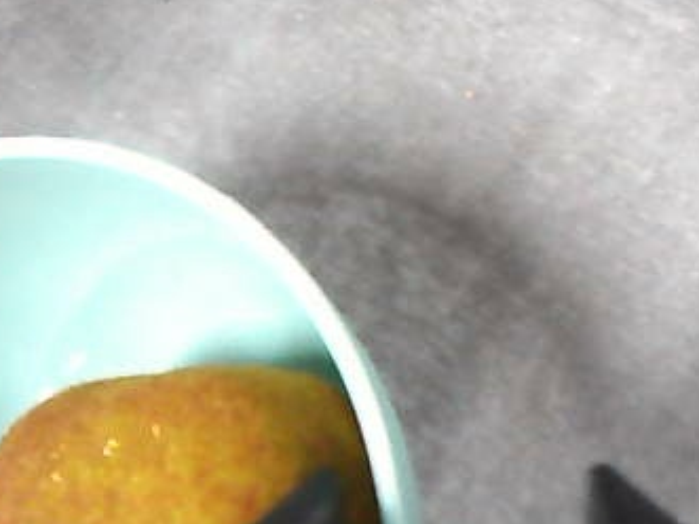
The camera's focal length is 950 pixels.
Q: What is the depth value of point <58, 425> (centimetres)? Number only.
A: 14.5
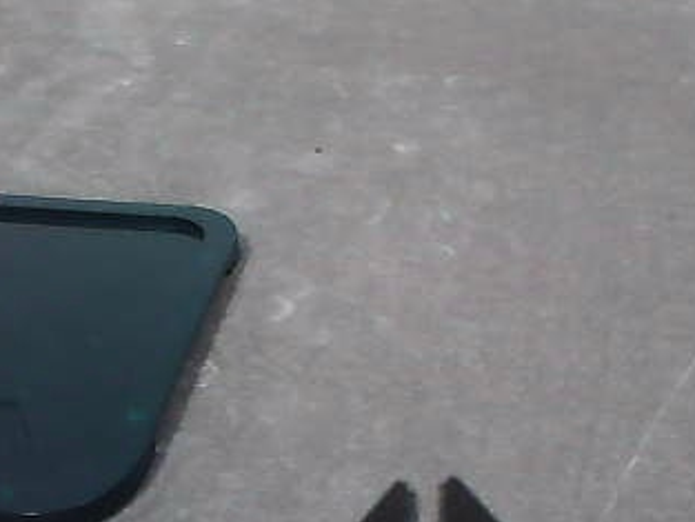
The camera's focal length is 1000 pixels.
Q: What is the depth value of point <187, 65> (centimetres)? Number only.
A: 54.1
